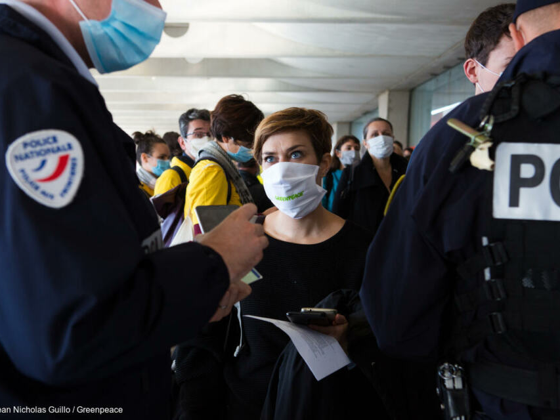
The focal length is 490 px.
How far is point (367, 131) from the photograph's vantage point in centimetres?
603

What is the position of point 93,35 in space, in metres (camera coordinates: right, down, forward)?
(-0.48, -0.45, 1.29)

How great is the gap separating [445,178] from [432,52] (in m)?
11.3

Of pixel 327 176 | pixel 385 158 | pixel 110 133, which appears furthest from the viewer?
pixel 327 176

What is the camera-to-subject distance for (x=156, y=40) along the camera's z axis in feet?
4.91

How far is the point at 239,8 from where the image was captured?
8.82m

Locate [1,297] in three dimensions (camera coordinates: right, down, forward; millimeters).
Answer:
(-511, 161, 918)

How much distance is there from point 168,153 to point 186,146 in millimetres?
2896

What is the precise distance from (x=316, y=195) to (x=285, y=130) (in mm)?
372

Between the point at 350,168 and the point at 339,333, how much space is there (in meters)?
3.84

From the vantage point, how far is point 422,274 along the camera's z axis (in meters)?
1.45

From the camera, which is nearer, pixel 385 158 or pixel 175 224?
pixel 175 224

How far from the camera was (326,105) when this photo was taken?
868 inches

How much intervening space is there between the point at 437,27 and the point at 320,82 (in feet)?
22.7

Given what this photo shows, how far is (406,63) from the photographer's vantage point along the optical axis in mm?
13158

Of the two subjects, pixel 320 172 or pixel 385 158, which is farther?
pixel 385 158

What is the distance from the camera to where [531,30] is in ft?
4.77

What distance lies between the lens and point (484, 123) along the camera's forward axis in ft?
4.40

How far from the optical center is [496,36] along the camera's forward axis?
218cm

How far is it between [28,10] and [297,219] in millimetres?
1545

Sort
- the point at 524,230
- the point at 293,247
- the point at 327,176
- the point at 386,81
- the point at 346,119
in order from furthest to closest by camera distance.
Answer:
the point at 346,119 → the point at 386,81 → the point at 327,176 → the point at 293,247 → the point at 524,230

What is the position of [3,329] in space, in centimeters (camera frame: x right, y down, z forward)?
(-52, 22, 94)

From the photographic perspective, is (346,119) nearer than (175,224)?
No
